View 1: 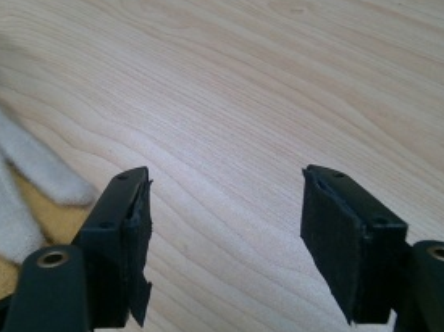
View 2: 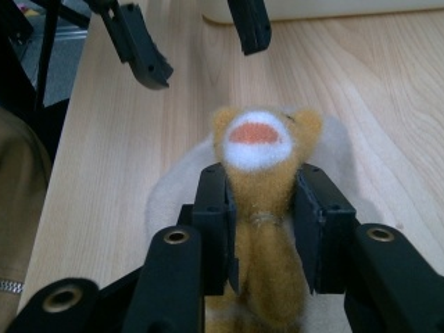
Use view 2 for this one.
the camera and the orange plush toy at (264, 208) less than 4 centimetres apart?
No.
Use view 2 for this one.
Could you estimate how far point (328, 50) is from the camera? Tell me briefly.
Its depth is about 25.7 centimetres.
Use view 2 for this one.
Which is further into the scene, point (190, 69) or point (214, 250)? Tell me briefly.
My answer is point (190, 69).
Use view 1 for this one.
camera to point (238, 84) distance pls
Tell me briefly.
Looks like 23.4 centimetres.
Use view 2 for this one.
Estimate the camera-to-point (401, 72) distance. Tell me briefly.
Approximately 23.8 centimetres.
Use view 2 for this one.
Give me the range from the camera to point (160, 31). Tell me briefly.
Approximately 29.4 centimetres.
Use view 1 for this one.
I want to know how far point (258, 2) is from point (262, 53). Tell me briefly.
6.2 centimetres or so.
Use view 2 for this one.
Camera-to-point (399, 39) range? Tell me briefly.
Depth: 25.5 centimetres.
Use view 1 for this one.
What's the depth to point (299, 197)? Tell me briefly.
Roughly 18.9 centimetres from the viewpoint.
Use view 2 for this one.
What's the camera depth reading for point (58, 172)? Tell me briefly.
Around 22.9 centimetres.
